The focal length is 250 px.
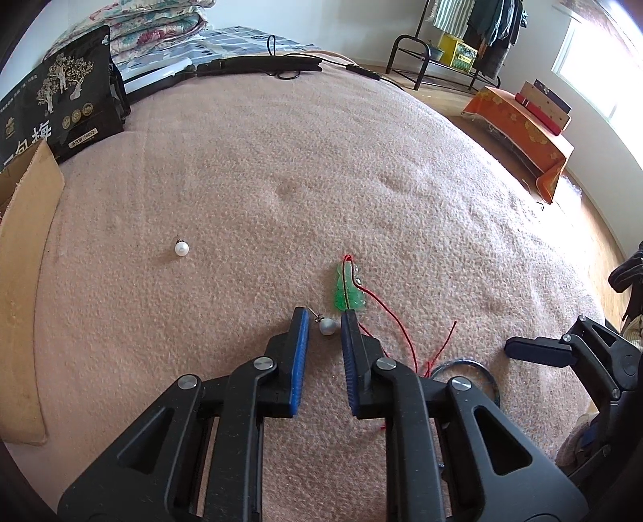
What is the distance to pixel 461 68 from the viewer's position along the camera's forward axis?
141.5 cm

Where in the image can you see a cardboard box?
[24,281]

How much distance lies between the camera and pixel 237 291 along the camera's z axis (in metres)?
0.126

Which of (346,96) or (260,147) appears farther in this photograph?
(346,96)

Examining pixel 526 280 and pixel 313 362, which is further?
pixel 526 280

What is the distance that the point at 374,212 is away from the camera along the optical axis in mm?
173

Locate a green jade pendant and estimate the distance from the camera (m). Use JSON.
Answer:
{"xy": [349, 292], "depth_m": 0.136}

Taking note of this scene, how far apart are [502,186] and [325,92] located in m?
0.265

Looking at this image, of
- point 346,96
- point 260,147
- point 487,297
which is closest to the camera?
point 487,297

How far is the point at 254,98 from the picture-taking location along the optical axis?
0.255 metres

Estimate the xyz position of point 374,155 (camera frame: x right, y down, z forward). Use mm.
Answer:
(48, -90, 213)

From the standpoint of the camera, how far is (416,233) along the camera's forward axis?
0.169 meters

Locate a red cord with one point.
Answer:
[403, 329]

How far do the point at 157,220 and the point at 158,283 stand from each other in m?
0.049

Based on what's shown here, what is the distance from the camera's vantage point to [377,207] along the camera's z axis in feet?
0.576

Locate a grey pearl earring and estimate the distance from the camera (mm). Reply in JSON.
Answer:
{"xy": [328, 326], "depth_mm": 121}

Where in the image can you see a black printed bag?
(60, 92)

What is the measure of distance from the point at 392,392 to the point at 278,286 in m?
0.084

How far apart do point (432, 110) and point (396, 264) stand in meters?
0.341

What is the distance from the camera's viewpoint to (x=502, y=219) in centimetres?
20.2

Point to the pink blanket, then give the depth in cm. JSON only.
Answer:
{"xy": [361, 180], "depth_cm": 19.0}

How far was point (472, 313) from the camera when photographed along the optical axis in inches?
5.57

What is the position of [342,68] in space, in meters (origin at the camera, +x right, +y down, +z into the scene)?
(0.039, -0.359, 0.383)
